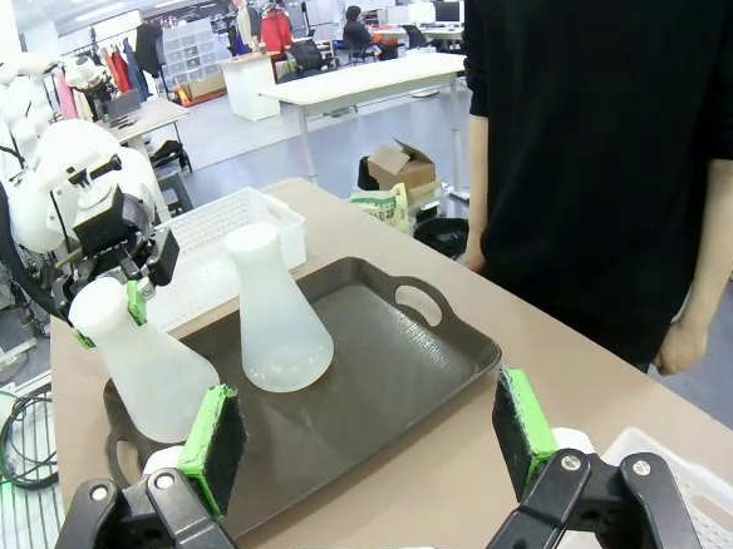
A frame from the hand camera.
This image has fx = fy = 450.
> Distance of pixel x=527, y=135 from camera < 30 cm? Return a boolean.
false
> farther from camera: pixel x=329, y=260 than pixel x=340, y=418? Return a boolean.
true
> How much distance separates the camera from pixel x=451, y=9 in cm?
506.0
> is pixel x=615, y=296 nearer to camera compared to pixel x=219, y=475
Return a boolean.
false
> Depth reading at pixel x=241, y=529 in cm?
34.5
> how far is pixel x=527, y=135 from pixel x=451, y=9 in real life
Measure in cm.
566.8
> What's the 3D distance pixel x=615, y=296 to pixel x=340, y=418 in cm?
35.7
